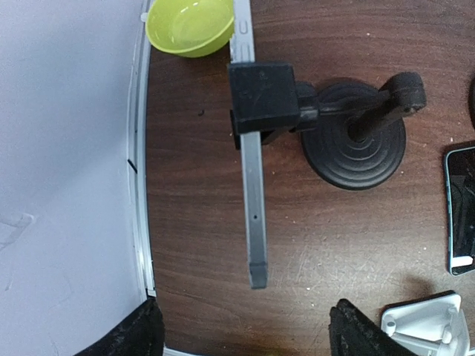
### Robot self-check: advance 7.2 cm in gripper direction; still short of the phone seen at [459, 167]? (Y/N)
Y

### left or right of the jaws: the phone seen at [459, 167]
Right

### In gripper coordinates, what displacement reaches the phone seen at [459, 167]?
Right: 23.4 cm, up: 2.1 cm, forward: 13.5 cm

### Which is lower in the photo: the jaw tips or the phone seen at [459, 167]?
The jaw tips

